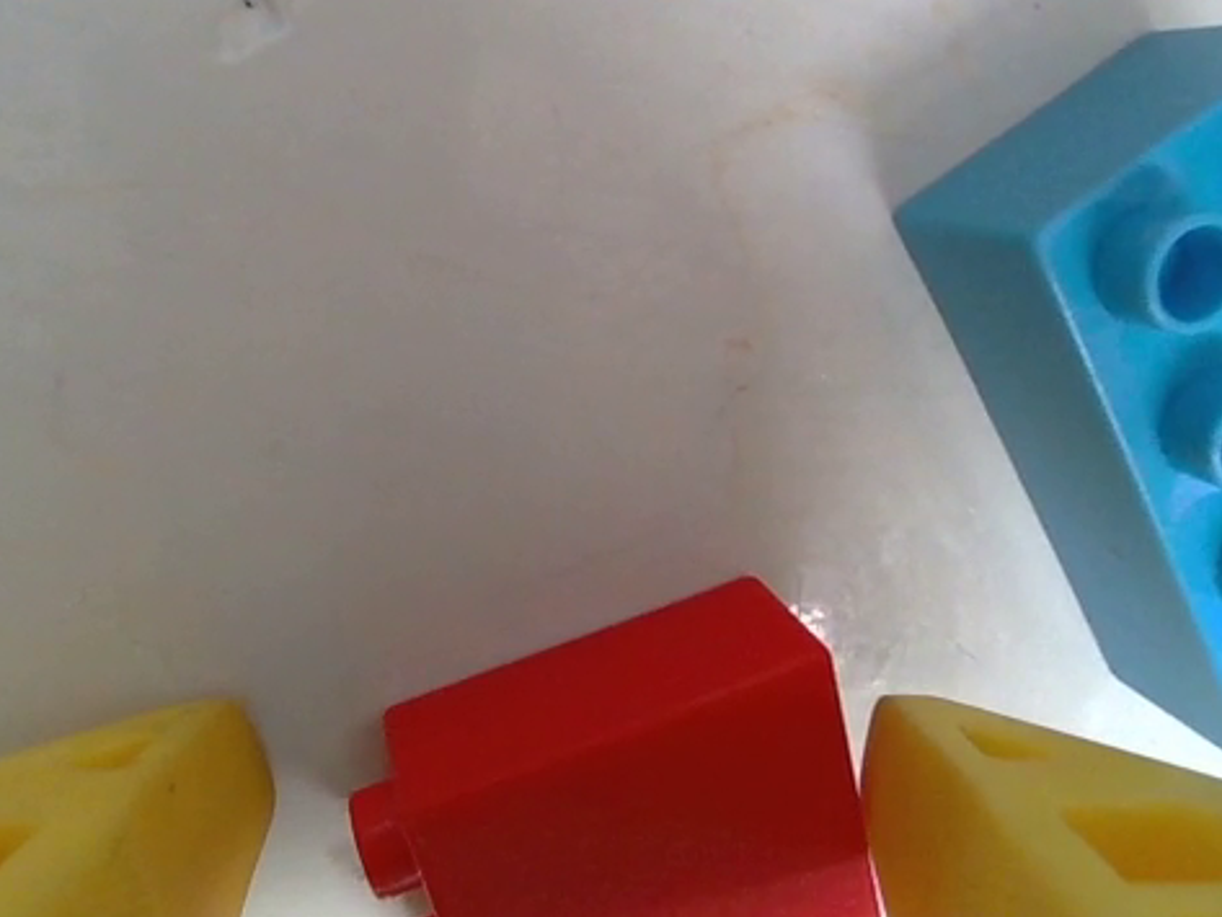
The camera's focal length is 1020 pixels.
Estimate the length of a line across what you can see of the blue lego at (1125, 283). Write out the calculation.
Actual size ≈ 6.7 cm
Edges: (1125, 47), (1125, 683)
Size in the image = 683 - 47 = 636 px
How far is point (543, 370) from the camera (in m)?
0.09
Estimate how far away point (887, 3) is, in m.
0.09
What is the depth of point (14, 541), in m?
0.08
